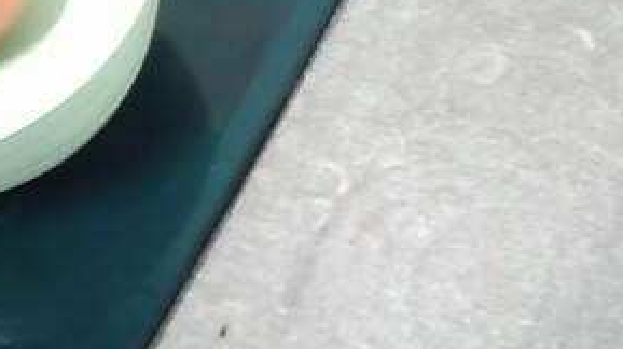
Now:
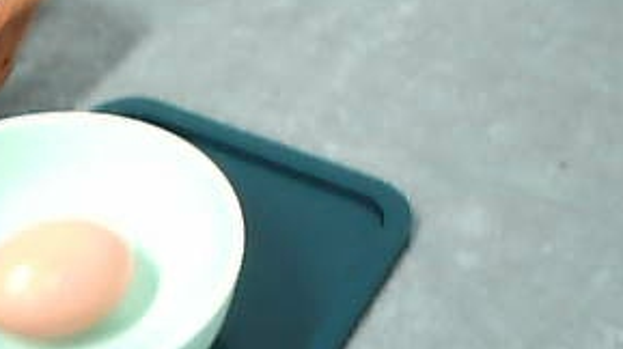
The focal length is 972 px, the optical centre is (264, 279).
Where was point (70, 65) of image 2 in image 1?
out of view
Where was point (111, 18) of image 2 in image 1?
out of view
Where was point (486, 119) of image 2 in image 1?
out of view
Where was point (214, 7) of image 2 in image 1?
out of view
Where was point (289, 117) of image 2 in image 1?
out of view
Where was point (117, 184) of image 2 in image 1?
out of view
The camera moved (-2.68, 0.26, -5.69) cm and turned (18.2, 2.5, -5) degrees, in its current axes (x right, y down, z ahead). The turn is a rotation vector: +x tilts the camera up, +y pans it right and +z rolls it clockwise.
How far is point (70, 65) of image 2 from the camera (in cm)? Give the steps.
Same point in image 1: out of view, so can't triangulate
Depth by eye: about 49.2 cm
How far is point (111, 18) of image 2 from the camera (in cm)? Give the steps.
Same point in image 1: out of view, so can't triangulate
Depth by eye: about 52.0 cm
